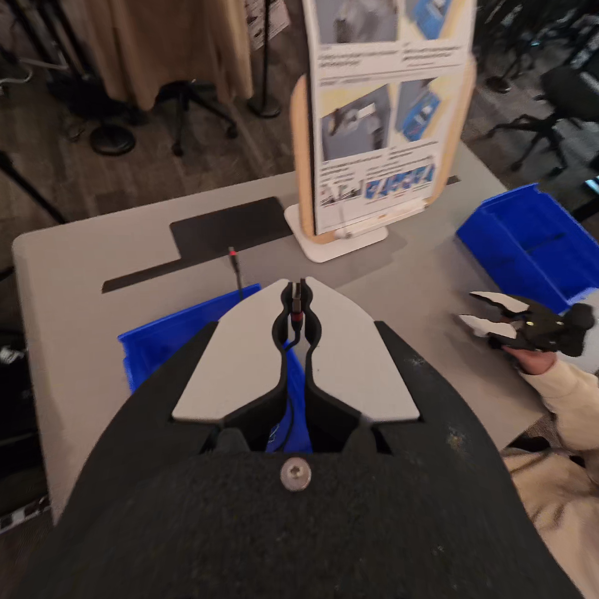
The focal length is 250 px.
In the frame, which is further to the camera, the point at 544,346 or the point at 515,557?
the point at 544,346

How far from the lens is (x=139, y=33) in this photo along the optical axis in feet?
3.43

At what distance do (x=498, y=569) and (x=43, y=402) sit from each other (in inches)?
22.21

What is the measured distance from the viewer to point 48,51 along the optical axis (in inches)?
65.06

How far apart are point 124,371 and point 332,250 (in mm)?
465

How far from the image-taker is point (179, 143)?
1515 mm

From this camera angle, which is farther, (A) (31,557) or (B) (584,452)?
(A) (31,557)

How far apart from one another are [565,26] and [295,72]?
381.3 centimetres

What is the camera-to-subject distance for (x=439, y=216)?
26.95 inches

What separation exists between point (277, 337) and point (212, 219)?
0.55 metres

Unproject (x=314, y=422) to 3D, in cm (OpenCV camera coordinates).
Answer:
(0.5, 3.7, 7.6)

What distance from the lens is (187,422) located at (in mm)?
62

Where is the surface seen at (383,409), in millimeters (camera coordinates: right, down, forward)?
(22, 28, 65)

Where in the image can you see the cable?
[291,419]

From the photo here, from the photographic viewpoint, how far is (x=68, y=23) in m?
1.42

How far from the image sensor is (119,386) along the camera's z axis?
413 mm

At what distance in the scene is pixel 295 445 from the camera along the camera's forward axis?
1.373 ft

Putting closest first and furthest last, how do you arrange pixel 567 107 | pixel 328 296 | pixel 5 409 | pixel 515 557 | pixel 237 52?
pixel 515 557
pixel 328 296
pixel 5 409
pixel 237 52
pixel 567 107

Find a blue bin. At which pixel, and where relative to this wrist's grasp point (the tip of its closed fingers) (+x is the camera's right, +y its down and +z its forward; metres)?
(181, 327), offset (-0.189, 0.055, 0.262)
